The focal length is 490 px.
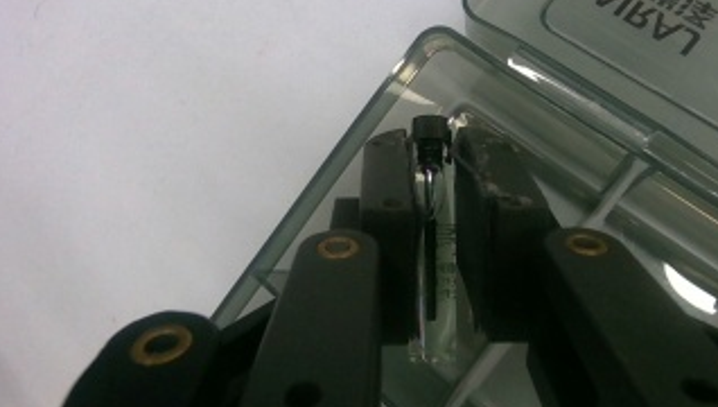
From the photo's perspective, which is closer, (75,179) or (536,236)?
(536,236)

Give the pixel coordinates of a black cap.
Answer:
(430, 130)

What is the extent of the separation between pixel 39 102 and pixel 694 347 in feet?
0.704

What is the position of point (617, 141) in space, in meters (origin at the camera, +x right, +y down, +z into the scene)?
(0.049, -0.012, 0.088)

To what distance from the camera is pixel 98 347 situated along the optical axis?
16.8cm

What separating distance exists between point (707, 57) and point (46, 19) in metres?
0.221

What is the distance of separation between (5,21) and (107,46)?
0.053m

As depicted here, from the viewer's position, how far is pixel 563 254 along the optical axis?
2.78 inches

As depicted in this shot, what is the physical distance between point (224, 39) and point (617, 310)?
149mm

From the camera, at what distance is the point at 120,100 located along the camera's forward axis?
0.582 feet

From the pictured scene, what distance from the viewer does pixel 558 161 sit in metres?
0.125

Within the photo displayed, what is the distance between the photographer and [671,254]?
115 mm

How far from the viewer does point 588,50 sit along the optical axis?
0.356 ft

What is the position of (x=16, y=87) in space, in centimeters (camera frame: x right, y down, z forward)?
(-13.0, -4.5, 19.4)

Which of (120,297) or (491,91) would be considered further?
(120,297)

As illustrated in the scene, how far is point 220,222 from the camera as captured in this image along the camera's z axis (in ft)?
0.521

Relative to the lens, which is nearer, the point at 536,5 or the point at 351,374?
the point at 351,374

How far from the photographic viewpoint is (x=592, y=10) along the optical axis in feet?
0.359
